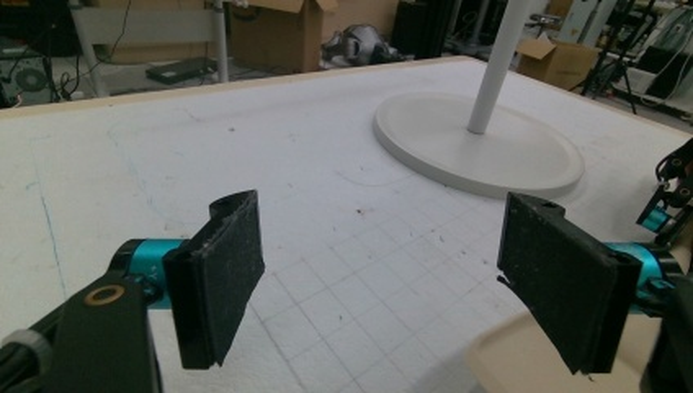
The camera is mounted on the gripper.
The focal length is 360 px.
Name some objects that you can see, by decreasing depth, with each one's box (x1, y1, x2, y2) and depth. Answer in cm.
- black tripod: [582, 0, 655, 115]; 272.4 cm
- cardboard box: [516, 38, 598, 90]; 259.0 cm
- cardboard box: [230, 0, 337, 74]; 221.3 cm
- cardboard box: [85, 0, 216, 64]; 216.4 cm
- black electronic device: [145, 57, 217, 85]; 206.4 cm
- white round stand: [374, 93, 583, 198]; 34.6 cm
- beige tray: [466, 313, 660, 393]; 17.5 cm
- black electronic device: [0, 190, 265, 393]; 6.3 cm

